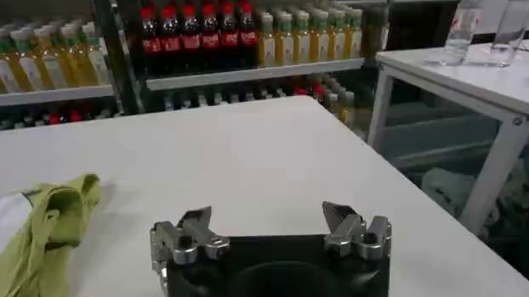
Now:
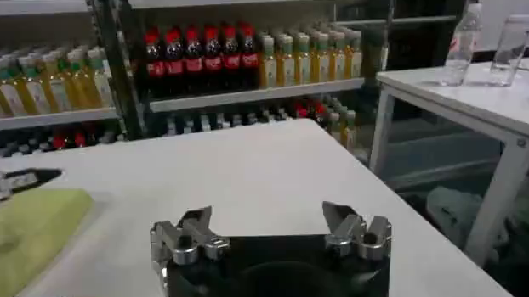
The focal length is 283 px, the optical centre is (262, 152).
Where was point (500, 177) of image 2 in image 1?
[495, 156]
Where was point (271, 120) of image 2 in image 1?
[269, 98]
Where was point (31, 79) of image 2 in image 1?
[24, 54]
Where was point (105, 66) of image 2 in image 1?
[101, 42]
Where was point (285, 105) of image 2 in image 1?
[283, 85]
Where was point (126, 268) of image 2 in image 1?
[129, 235]
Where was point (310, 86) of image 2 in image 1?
[308, 66]
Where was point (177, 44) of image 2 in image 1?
[174, 20]
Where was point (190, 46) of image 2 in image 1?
[188, 22]
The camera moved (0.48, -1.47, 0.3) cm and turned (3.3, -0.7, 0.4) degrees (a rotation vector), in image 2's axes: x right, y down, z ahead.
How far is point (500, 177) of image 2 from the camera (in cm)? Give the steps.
Same point in image 1: (495, 156)
Lens distortion: small
Without the rotation = (495, 156) rotated by (-3.3, 0.7, -0.4) degrees = (501, 171)
Disparity in y = 171 - 177 = -6 px, too small to triangulate
Estimated depth ≈ 67.2 cm
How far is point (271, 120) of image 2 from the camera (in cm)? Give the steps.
Same point in image 1: (269, 98)
Lens distortion: small
Without the rotation = (269, 98) rotated by (-3.3, 0.7, -0.4) degrees = (272, 115)
Disparity in y = 115 - 120 = -5 px, too small to triangulate
Estimated depth ≈ 122.9 cm
